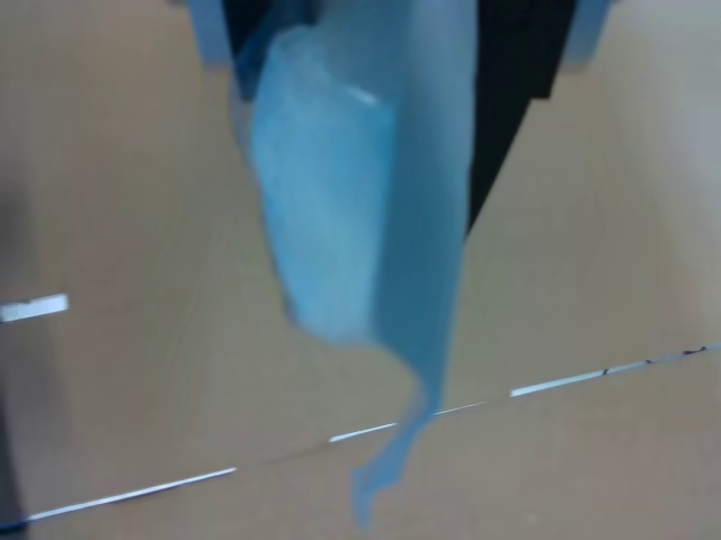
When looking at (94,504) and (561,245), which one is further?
(561,245)

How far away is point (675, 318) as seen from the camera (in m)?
0.316

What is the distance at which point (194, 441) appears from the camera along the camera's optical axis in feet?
0.919

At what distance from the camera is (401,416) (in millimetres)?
291

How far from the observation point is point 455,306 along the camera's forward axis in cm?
30.5

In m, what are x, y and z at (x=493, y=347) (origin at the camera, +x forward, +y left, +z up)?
(0.303, -0.057, -0.034)

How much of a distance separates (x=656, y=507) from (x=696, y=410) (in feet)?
0.153

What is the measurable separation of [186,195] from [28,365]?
0.307 ft

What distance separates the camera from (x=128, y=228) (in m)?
0.298

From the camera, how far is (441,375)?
29.7cm

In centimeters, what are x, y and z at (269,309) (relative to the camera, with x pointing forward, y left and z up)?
(29.6, 4.0, -1.8)

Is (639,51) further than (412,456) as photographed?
Yes

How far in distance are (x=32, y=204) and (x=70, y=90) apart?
54mm

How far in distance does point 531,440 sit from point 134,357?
0.551 feet

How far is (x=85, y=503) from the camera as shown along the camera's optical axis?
0.887ft

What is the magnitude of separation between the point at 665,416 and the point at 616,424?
0.074 feet

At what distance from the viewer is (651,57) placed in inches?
13.69

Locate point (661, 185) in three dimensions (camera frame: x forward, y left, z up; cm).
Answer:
(33.1, -14.1, 4.0)

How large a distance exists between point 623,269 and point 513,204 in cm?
5.8

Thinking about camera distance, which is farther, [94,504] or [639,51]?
[639,51]

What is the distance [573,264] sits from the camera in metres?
0.316
